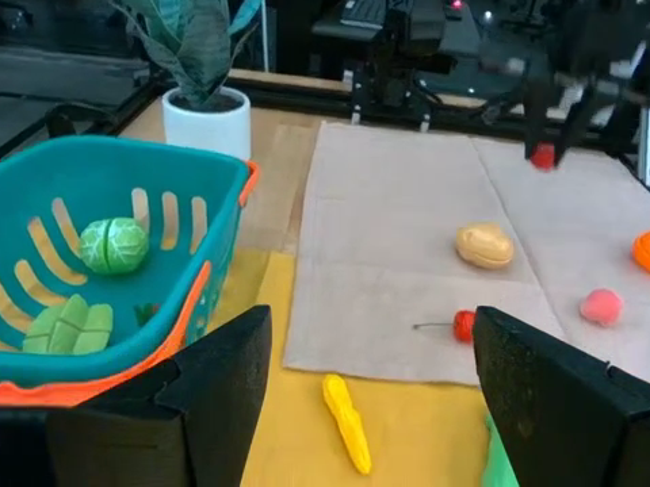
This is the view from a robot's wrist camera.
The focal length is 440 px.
tool tip to the brown paper sheet @ (436,271) along axis (centimetres) = 28
the tupperware @ (54,292) lateral side vs the fingertips = left
TCP approach offset of the tupperware @ (54,292) (centimetres) = 20
lateral correction for the brown paper sheet @ (436,271) = right
